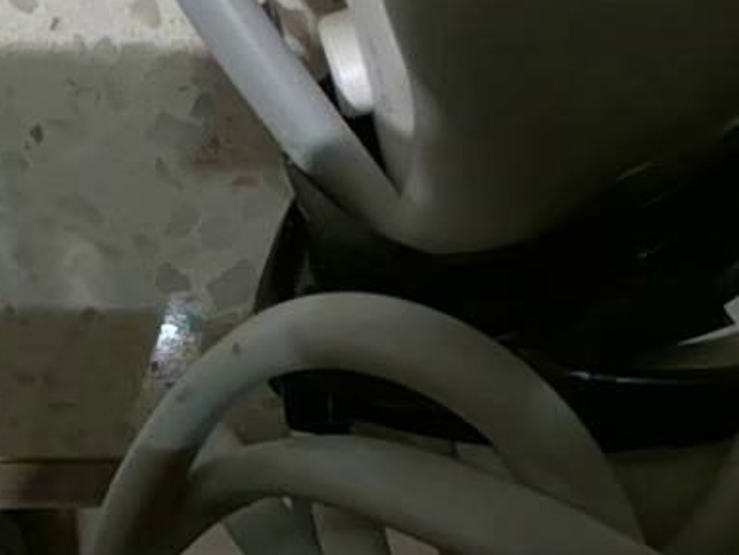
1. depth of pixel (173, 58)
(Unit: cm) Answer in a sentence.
The distance from the camera to pixel (173, 58) is 12.9 centimetres.
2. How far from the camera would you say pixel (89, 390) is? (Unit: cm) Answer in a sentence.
From the viewpoint of this photo, pixel (89, 390) is 14.9 centimetres away.
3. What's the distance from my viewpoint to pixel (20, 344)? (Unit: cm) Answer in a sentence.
In this image, the depth of pixel (20, 344) is roughly 14.5 centimetres.
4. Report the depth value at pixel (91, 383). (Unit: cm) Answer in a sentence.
The z-distance from the camera to pixel (91, 383) is 14.9 centimetres.
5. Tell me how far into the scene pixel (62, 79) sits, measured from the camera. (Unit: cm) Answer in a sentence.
The depth of pixel (62, 79) is 12.9 centimetres.
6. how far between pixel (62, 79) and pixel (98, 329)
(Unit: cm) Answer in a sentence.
As the crow flies, pixel (62, 79) to pixel (98, 329) is 3.1 centimetres.
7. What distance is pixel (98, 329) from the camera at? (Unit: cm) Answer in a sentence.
Relative to the camera, pixel (98, 329) sits at a depth of 14.5 centimetres.
